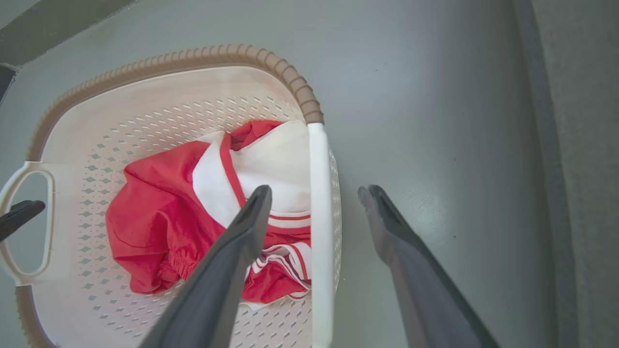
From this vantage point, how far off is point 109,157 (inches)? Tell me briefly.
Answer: Point 109,157 is at a depth of 8.1 in.
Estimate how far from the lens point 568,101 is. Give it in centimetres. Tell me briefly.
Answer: The z-distance from the camera to point 568,101 is 14.7 cm.
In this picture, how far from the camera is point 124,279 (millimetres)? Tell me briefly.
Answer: Relative to the camera, point 124,279 sits at a depth of 223 mm.
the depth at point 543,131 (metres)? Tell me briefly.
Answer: The depth of point 543,131 is 0.172 m.
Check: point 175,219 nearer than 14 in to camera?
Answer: yep
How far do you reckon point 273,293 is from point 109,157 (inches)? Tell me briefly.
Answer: From point 273,293 to point 109,157 it is 7.4 in.
